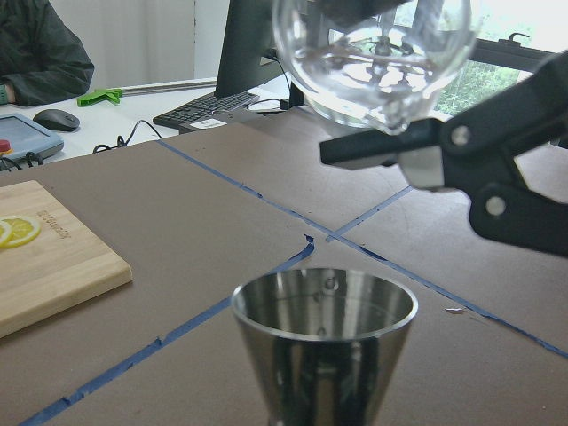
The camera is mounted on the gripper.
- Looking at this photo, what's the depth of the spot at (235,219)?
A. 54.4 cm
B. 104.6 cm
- A
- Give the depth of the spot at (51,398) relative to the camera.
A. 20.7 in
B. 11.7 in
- B
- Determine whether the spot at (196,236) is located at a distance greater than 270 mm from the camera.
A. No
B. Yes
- B
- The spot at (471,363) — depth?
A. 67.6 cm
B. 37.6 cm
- B
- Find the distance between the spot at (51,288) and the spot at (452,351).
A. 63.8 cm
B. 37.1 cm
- B
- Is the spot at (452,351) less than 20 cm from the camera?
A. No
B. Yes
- A
